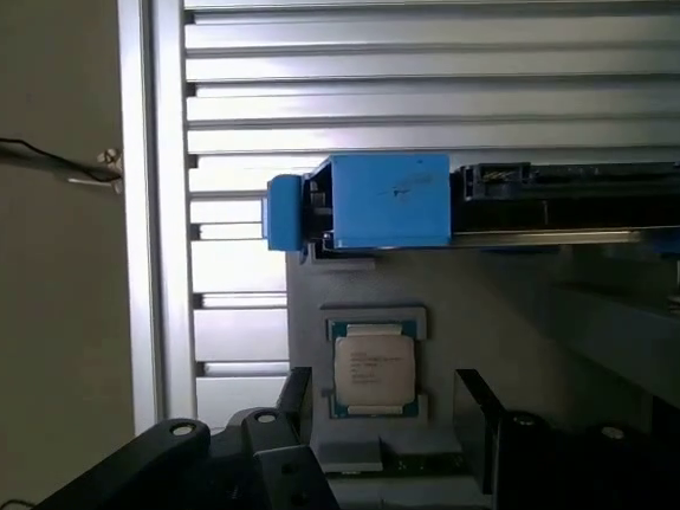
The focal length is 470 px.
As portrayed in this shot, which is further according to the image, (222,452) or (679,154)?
(679,154)

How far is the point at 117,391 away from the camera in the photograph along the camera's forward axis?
111.6 centimetres

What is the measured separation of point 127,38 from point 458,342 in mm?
245

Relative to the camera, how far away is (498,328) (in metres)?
0.25

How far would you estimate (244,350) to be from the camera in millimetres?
263

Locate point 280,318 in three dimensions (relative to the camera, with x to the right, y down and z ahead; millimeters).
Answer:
(-33, 35, 261)

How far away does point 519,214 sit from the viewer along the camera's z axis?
0.340 ft

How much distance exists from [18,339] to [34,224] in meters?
0.28

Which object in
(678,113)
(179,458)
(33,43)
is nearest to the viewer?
(179,458)

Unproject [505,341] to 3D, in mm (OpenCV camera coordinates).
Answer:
(91, 47, 253)

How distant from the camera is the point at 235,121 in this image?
0.26 meters

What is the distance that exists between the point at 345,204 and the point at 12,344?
1.31 m

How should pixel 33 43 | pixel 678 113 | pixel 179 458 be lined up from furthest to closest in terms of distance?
1. pixel 33 43
2. pixel 678 113
3. pixel 179 458

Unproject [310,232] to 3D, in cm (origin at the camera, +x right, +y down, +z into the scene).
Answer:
(-0.7, -0.5, 10.4)

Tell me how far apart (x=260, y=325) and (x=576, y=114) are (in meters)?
0.21

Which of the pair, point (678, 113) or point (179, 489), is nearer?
point (179, 489)

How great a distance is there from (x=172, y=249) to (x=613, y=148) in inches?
9.97

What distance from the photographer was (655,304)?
0.763ft

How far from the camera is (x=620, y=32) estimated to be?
249mm

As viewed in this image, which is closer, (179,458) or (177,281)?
(179,458)

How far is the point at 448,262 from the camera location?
0.823 ft

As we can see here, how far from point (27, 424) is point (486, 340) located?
1267mm

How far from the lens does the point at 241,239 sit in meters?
0.26
